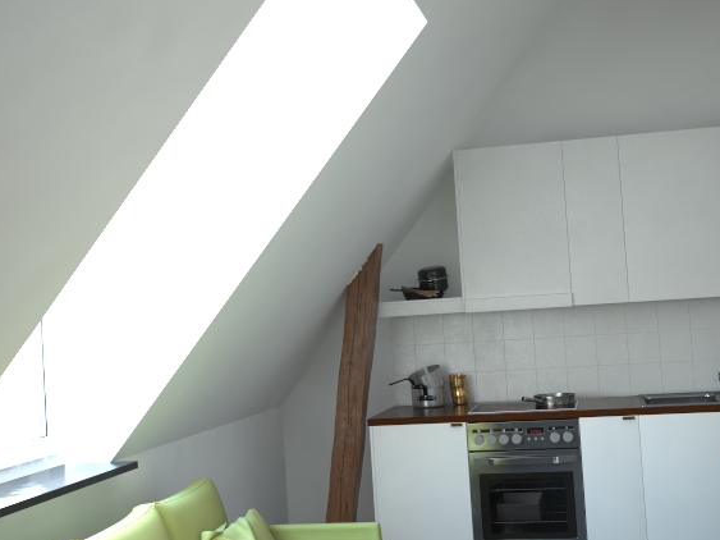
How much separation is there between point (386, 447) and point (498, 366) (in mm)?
994

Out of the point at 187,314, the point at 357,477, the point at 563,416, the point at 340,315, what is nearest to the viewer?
the point at 187,314

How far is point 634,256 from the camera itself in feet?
20.1

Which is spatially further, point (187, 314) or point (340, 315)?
point (340, 315)

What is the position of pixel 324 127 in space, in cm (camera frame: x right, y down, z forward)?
(-14, -56, 442)

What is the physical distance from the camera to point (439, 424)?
6028 millimetres

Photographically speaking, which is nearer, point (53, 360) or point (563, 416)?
point (53, 360)

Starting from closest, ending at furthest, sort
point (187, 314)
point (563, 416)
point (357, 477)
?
1. point (187, 314)
2. point (563, 416)
3. point (357, 477)

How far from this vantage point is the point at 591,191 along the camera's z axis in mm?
6167

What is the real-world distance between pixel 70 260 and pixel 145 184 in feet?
5.25

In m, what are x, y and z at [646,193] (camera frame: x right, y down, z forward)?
(1.54, -0.41, 6.11)

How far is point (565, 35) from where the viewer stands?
6.68 metres

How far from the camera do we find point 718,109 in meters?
6.48

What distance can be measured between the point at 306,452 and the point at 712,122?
3.10 meters

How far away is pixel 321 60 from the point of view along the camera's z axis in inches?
174

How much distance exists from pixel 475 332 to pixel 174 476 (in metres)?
2.24

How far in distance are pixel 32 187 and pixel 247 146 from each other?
1.95 metres

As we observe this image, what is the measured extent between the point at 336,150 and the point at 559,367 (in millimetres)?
2745

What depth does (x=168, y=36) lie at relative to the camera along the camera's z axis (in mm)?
2655

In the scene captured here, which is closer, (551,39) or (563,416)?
(563,416)

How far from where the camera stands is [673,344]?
6501 millimetres

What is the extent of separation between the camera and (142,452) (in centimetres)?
490

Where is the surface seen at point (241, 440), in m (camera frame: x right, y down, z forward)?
(-0.65, 0.93, 6.19)
